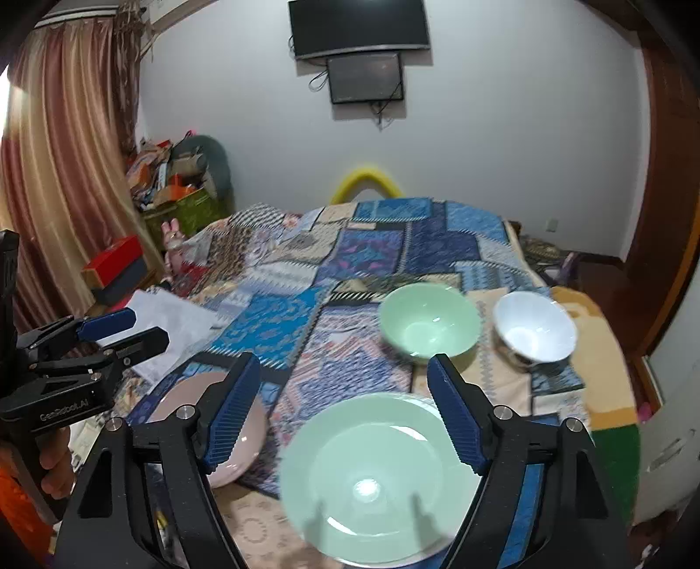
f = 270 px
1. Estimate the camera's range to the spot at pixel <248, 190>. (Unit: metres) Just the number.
1.67
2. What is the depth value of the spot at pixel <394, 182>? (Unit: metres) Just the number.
1.48
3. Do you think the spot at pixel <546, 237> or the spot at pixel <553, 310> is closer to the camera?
spot at pixel <553, 310>
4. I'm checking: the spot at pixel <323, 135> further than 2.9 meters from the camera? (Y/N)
N
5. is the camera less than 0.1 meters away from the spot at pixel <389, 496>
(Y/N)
N
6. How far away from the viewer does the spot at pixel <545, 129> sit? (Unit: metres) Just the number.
1.03
